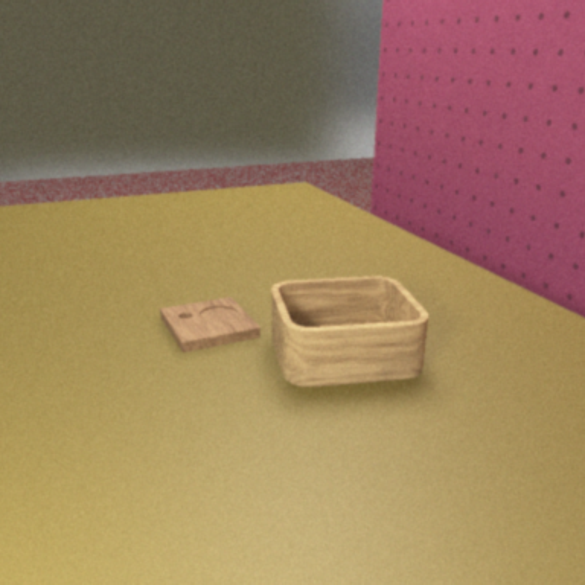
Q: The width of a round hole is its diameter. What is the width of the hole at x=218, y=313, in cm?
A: about 4.6 cm
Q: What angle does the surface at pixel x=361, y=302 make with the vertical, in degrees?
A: about 0 degrees
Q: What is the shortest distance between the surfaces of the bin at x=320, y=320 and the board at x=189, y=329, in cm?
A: about 1.2 cm
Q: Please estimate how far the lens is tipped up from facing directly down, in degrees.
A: about 68 degrees
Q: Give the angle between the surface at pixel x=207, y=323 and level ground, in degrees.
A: about 5 degrees
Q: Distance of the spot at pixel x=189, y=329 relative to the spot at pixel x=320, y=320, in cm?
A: about 15.1 cm
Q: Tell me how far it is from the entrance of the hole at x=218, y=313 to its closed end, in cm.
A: about 0.3 cm
